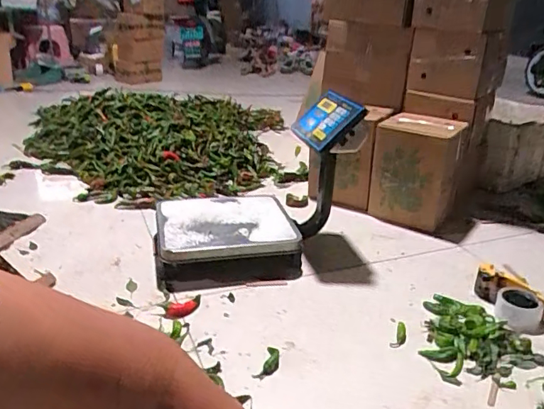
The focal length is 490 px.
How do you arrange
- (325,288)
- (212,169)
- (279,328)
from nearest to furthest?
(279,328), (325,288), (212,169)

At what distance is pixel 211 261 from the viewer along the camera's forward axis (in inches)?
45.89

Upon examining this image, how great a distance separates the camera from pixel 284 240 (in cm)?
118.2

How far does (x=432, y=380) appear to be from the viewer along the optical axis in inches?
34.68

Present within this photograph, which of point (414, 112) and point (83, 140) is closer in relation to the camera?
point (414, 112)

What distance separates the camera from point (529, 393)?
863mm

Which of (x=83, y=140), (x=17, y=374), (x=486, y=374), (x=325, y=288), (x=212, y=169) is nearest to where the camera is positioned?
(x=17, y=374)

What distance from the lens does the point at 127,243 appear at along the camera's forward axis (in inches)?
57.07

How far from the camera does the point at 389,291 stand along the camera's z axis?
1147mm

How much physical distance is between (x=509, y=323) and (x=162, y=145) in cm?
131.6

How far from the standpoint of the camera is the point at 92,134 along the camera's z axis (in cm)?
216.5

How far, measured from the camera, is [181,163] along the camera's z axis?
1.791m

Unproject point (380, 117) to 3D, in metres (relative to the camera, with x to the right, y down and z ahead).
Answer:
(0.326, -0.262, 1.485)

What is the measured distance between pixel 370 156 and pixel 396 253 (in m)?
0.276

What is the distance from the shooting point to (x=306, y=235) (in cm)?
136.1

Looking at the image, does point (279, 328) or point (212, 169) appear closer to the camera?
point (279, 328)

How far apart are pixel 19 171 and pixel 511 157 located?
1.734 metres

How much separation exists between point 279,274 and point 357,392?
0.387 meters

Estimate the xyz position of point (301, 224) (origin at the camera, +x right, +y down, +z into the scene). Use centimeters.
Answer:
(7.9, 5.5, 133.8)

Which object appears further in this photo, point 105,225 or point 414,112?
point 105,225

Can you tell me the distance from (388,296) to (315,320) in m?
0.198

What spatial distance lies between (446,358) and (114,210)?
42.05 inches

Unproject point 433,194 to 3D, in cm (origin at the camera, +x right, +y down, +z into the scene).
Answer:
(47.7, -3.1, 146.0)
